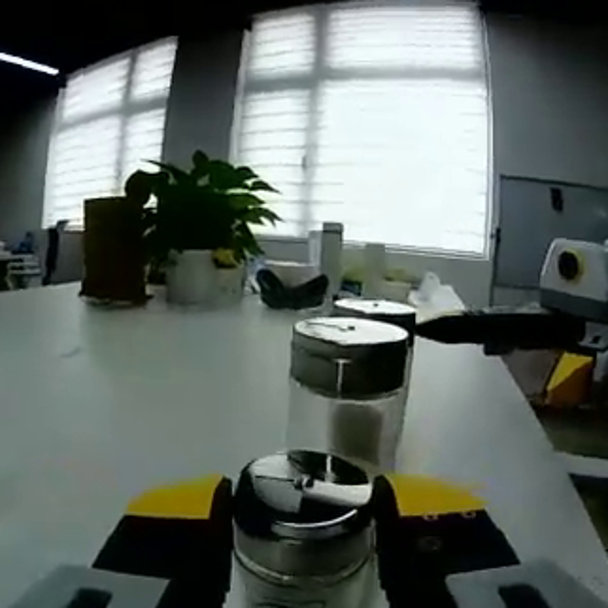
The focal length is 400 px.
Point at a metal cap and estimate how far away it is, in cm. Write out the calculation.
Location: (342, 355)
Opposite edges: (291, 357), (406, 357)
Apparent size = 406 - 291 = 115 px
Real size: about 5.0 cm
Distance = focal length * real size / apparent size = 400 * 5.0 / 115 = 17.4 cm
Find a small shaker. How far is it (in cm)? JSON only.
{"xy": [301, 505], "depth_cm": 10.1}
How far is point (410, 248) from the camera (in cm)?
229.1
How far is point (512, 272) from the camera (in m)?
1.915
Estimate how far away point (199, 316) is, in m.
0.795
